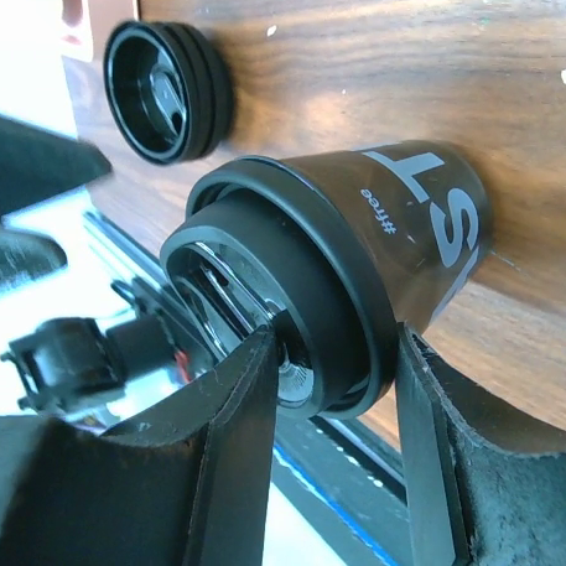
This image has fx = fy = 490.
Operator: I need to know whether the black plastic lid located at (166, 77) is less than 40cm from the hand's fingertips.
Robot: yes
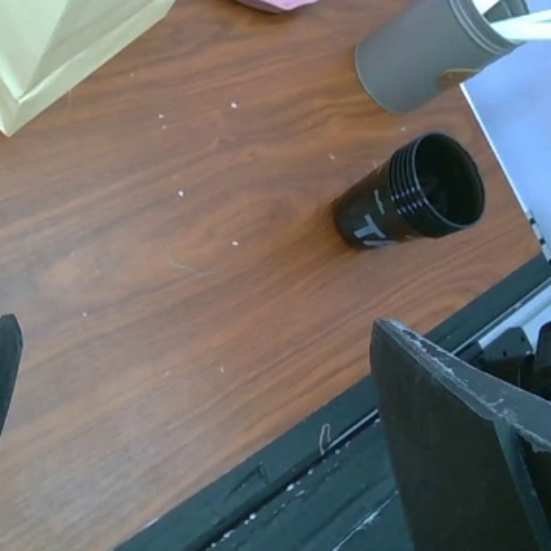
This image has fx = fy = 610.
Operator: I need to know whether the black tapered coffee cup located at (418, 197) is less than 20cm from the hand's fingertips.
Robot: no
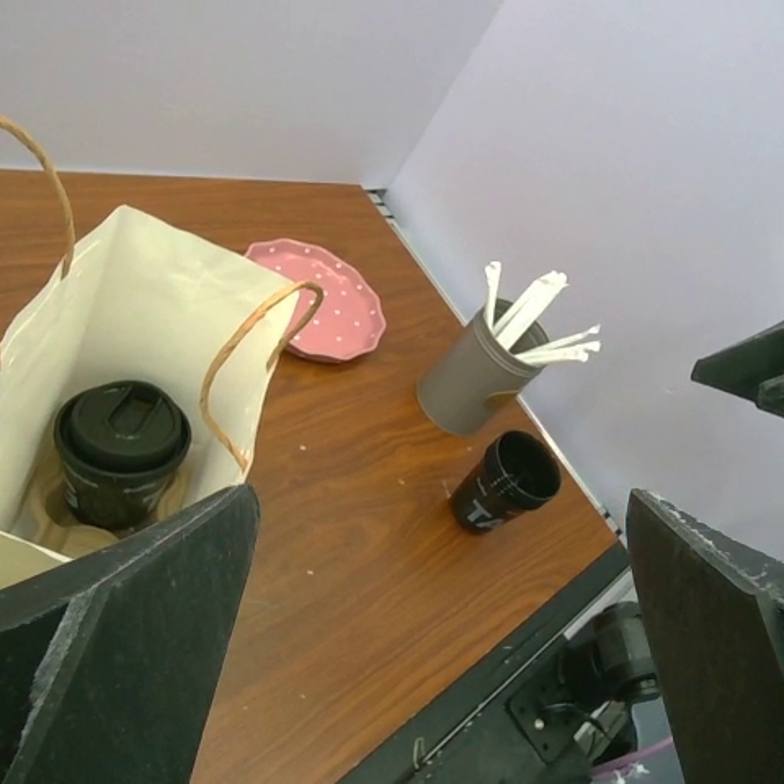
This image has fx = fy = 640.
Operator: I need to know whether the cream paper bag located at (142, 302) is less than 18cm from the hand's fingertips.
Robot: no
